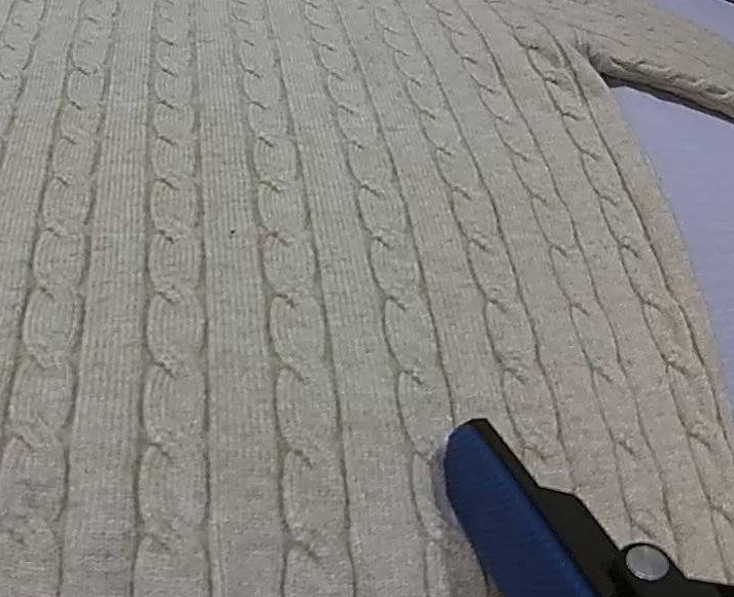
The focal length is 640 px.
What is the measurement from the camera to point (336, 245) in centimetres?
16.3

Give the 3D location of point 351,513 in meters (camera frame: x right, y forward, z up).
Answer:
(-0.001, 0.120, -0.042)

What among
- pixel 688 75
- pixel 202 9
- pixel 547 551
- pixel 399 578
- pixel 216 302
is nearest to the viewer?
pixel 547 551

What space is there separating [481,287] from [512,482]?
7.0cm

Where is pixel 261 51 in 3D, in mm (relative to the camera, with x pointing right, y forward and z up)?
(-35, 214, 88)

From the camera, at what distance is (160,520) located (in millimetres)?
109

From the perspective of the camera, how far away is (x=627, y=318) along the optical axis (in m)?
0.17

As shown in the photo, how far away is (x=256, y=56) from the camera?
0.692 feet

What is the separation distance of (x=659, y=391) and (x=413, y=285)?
0.07 m

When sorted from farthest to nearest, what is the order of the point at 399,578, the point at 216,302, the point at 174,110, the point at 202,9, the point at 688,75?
the point at 688,75, the point at 202,9, the point at 174,110, the point at 216,302, the point at 399,578

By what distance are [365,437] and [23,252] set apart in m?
0.09

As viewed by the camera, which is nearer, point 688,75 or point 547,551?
point 547,551

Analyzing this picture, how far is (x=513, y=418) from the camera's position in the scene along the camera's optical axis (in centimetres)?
14.4

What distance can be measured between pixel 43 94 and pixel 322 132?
0.09 metres

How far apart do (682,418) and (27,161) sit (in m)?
0.20

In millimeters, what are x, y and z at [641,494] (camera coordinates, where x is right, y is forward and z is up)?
(69, 138, -46)

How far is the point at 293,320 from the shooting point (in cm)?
14.6

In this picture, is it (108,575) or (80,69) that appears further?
(80,69)

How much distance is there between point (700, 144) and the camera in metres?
0.26

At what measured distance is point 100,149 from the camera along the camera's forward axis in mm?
166

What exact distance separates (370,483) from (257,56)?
0.15m

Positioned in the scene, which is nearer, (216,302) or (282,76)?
(216,302)

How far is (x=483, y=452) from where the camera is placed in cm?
11.5
